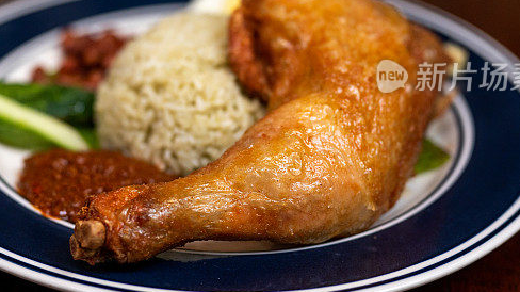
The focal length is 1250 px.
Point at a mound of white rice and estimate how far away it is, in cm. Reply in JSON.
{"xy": [174, 96], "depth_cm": 45.9}
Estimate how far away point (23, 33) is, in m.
0.518
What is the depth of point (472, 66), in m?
0.483
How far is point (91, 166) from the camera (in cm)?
42.9
